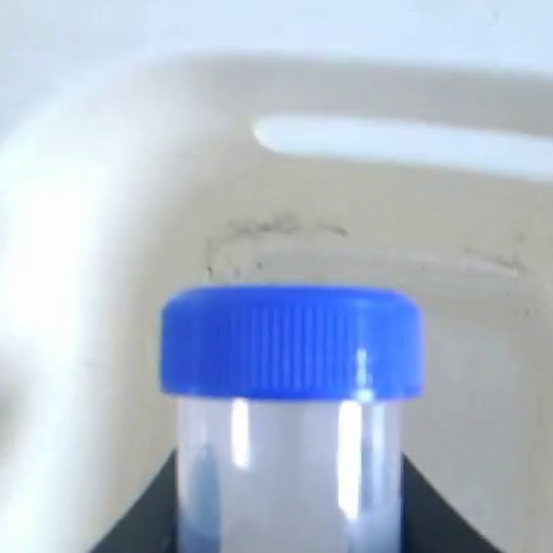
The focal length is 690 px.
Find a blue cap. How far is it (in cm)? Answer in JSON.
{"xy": [236, 342], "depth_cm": 7.2}
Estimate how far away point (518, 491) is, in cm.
24.9
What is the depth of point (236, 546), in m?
0.075
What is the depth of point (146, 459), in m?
0.252
